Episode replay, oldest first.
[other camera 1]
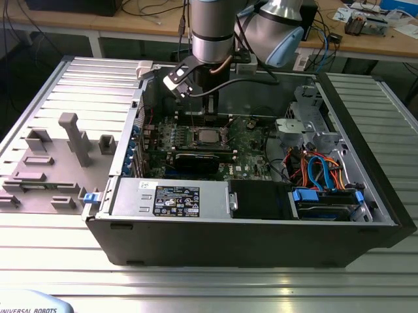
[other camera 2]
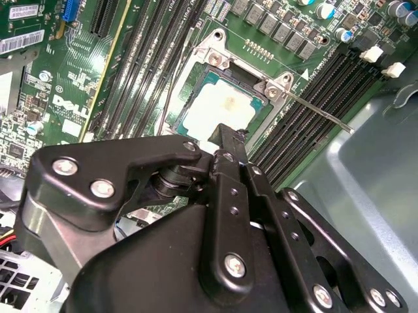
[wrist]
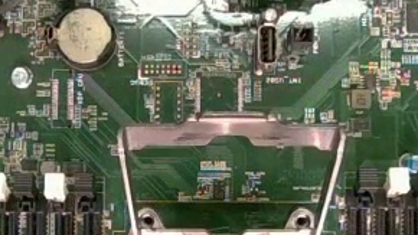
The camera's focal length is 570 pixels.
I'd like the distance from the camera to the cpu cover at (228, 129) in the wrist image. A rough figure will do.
21 cm
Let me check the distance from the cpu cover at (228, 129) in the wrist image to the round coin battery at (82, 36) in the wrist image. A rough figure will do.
6 cm
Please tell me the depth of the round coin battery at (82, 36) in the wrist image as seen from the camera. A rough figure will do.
20 cm
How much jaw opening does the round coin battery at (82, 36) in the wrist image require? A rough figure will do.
2 cm
